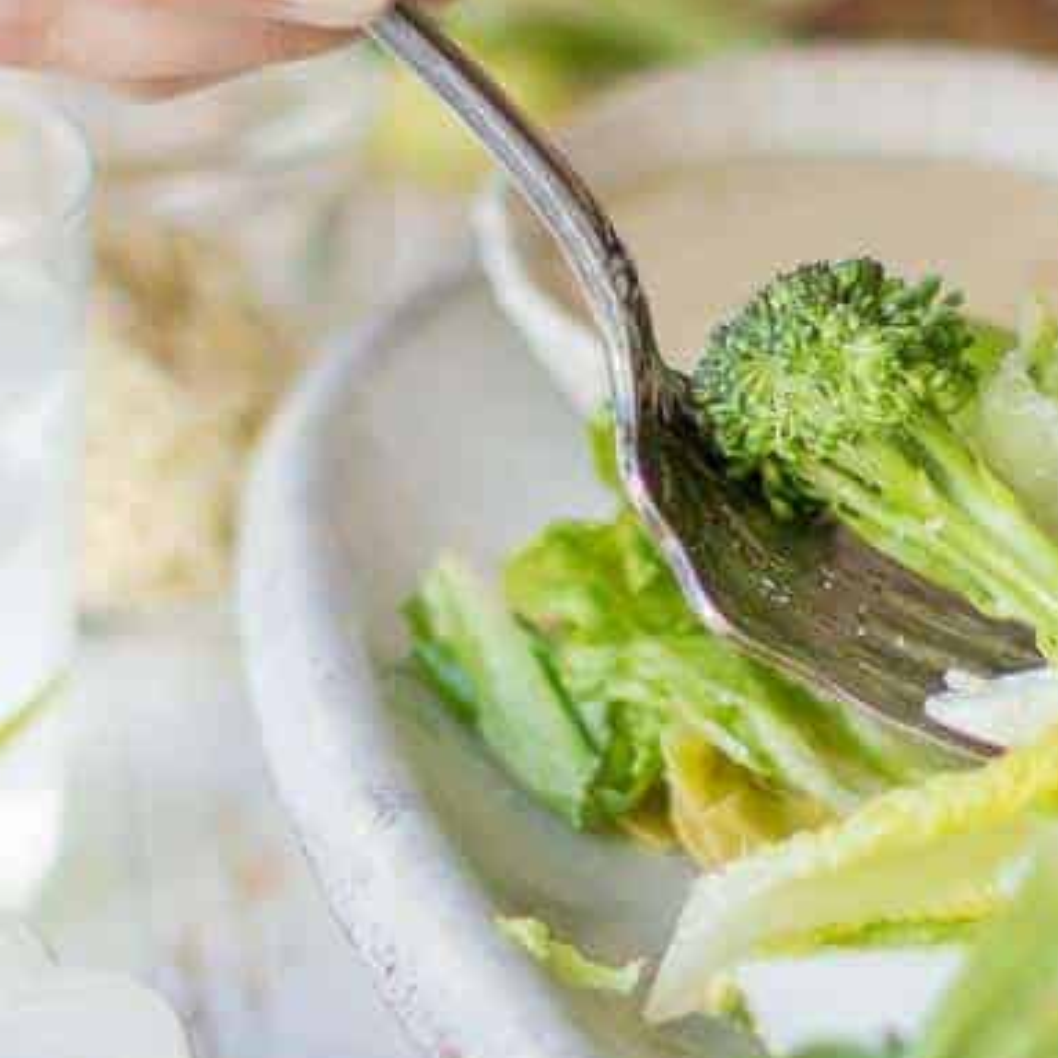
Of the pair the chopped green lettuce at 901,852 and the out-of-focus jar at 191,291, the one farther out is the out-of-focus jar.
